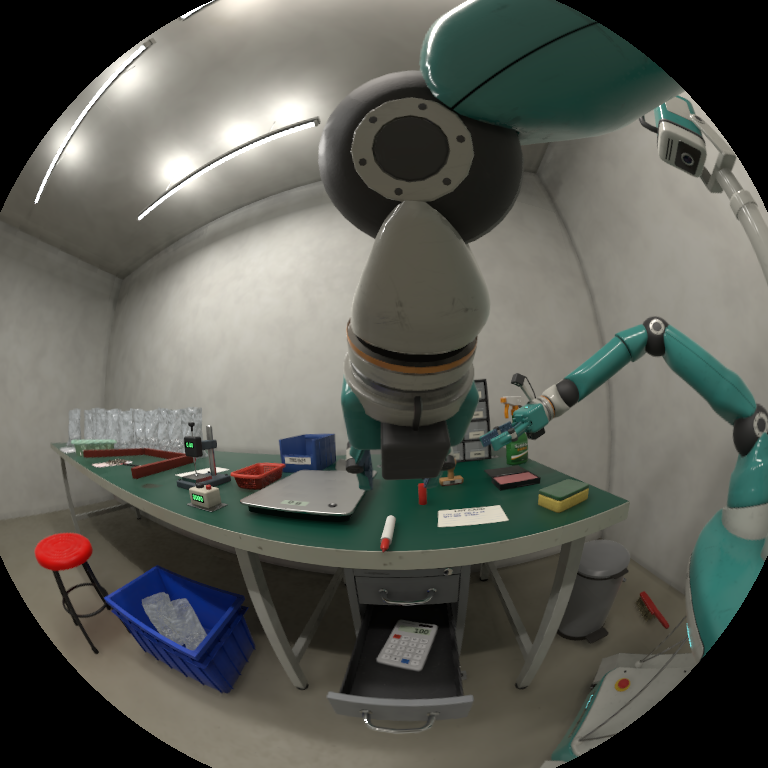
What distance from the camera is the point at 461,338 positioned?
0.09 m

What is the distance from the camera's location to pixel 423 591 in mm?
430

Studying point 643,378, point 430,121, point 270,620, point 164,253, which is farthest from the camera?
point 164,253

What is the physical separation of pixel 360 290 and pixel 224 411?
1631 millimetres

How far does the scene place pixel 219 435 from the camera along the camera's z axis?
4.430ft

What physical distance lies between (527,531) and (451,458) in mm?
267

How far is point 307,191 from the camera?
1464mm

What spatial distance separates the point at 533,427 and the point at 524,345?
2.901ft

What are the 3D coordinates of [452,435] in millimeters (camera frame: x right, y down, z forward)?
(39, 29, 139)

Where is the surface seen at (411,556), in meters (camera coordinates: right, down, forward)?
(0.041, 0.255, 0.313)

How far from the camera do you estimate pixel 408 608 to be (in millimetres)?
492

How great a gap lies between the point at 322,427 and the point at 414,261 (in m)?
1.28

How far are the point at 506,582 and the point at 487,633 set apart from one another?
0.39 m

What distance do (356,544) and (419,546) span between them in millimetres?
99

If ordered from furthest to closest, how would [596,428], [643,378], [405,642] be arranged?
[596,428], [643,378], [405,642]

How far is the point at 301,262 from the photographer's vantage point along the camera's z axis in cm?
138.9

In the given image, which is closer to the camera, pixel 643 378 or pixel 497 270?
pixel 643 378

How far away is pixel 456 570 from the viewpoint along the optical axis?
427mm

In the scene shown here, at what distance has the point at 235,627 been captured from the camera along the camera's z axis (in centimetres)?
48.2

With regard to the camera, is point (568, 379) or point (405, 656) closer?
point (405, 656)

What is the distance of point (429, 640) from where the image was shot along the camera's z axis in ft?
1.15

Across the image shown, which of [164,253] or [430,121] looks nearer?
[430,121]

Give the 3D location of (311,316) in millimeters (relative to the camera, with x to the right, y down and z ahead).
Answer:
(-404, -376, 1340)
